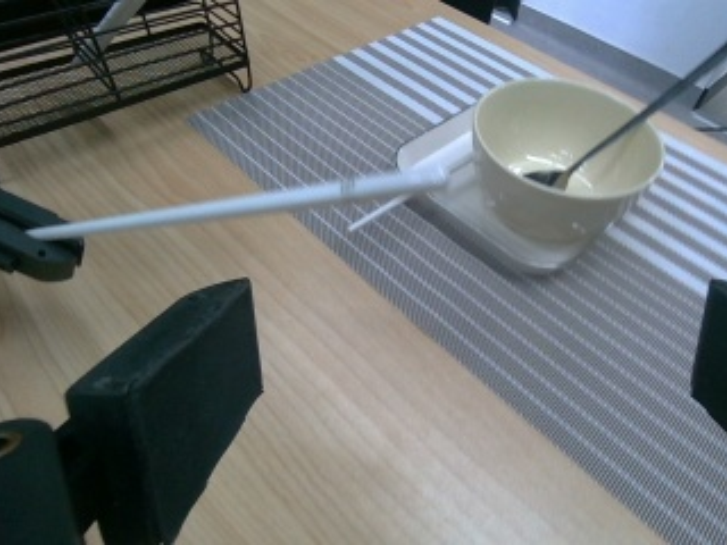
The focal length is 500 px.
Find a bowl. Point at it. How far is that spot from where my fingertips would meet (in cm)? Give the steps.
Where the fingertips would meet: pixel (469, 300), depth ≈ 11.2 cm
Bowl: pixel (544, 119), depth ≈ 35.4 cm
Forward = object depth - fingertip depth = 35.4 - 11.2 = 24.2 cm
Right of the fingertips ≈ 7.3 cm
Down from the fingertips ≈ -11.6 cm
Distance = √(forward² + right² + down²) = √(24.2² + 7.3² + (-11.6)²) = 27.8 cm
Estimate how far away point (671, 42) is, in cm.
158.0
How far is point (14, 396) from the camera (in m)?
0.243
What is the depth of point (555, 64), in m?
0.495
